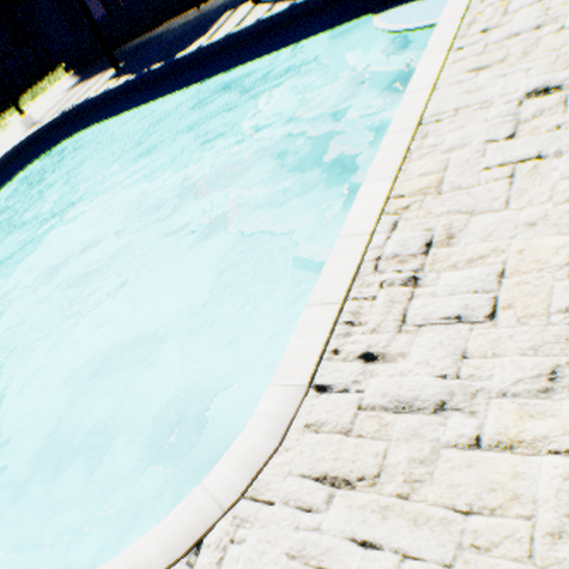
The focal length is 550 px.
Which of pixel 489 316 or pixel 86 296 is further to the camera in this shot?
pixel 86 296

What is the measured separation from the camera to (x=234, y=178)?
13057mm

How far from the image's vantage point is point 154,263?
471 inches

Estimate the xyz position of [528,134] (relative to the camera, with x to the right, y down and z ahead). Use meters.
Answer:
(1.92, -1.17, 5.24)

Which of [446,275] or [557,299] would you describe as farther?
[446,275]

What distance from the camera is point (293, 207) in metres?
10.9

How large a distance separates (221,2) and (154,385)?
41.5 ft

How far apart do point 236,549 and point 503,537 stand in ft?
4.47

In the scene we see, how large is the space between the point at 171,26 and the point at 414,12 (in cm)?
979

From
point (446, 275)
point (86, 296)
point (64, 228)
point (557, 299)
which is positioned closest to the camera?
point (557, 299)

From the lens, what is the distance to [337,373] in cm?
383

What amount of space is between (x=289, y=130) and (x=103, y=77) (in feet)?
25.7

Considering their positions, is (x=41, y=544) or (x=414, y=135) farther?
(x=41, y=544)

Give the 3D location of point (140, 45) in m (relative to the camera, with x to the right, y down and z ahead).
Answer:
(-4.70, -7.45, 18.17)

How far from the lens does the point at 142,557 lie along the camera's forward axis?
121 inches

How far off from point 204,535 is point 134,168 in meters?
14.9

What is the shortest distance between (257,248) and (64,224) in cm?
863

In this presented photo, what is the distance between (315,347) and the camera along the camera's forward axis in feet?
13.3

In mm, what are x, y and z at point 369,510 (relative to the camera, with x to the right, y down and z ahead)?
(450, 1224, 2938)

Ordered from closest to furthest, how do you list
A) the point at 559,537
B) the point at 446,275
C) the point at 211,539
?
the point at 559,537 < the point at 211,539 < the point at 446,275

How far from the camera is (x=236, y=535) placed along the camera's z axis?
3.06 metres

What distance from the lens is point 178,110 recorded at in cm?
1476

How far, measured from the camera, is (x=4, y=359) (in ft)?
37.2
